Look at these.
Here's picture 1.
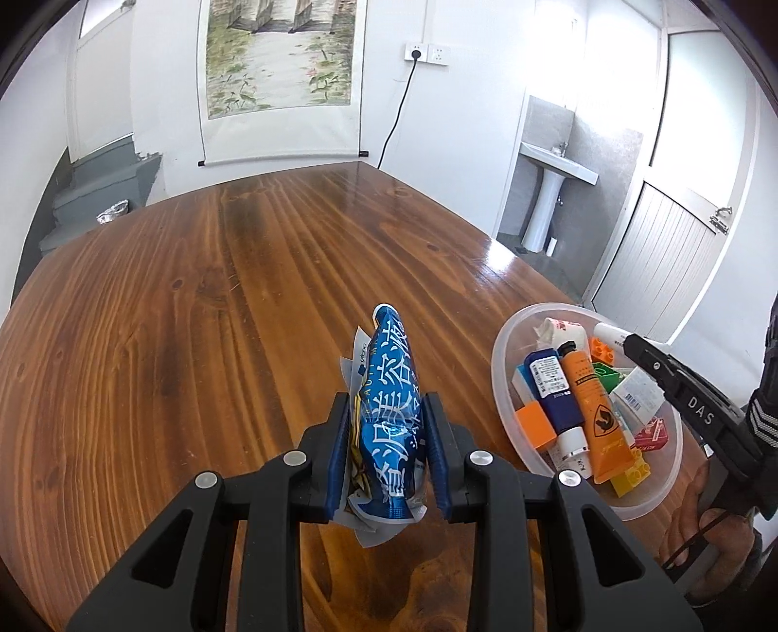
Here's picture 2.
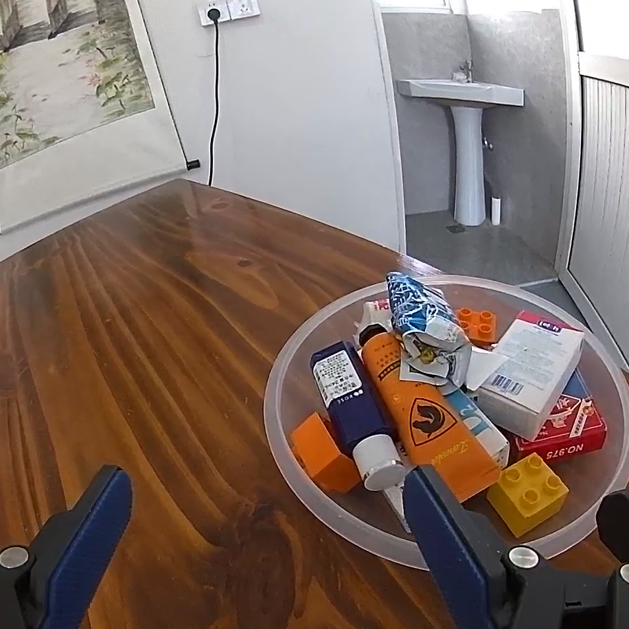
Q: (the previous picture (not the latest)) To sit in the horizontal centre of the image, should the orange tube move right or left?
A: left
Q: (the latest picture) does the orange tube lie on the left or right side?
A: right
